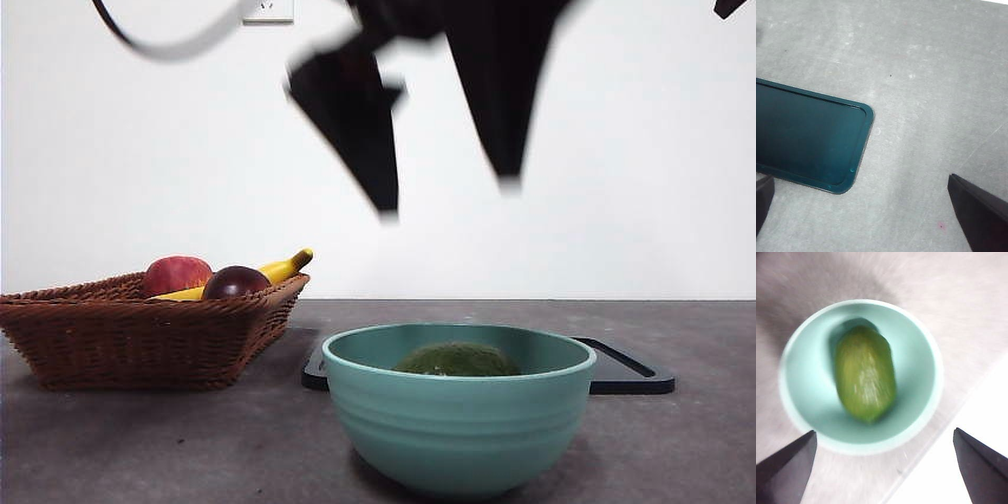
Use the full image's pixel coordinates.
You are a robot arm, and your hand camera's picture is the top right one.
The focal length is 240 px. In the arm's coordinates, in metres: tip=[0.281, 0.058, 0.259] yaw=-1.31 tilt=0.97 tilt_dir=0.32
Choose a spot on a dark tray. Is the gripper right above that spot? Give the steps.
Dark tray: pixel (789, 132)
Spot straight below the gripper: (871, 246)
Gap right in the picture ≈ -0.136 m
Gap up in the picture ≈ 0.168 m
Picture right, in the arm's axes = (cos(yaw), sin(yaw)) = (cos(-1.31), sin(-1.31)) = (0.258, -0.966)
Picture up, in the arm's axes = (-sin(yaw), cos(yaw)) = (0.966, 0.258)
Move = gap right · picture right + gap up · picture up = -0.136 · (0.258, -0.966) + 0.168 · (0.966, 0.258) = (0.127, 0.175) m
New position = tip + move = (0.281, 0.058) + (0.127, 0.175) = (0.408, 0.233) m
Length of the move = √(0.127² + 0.175²) = 0.216 m
Lined up (within 0.02 m)? 0.216 ≥ 0.02, so no
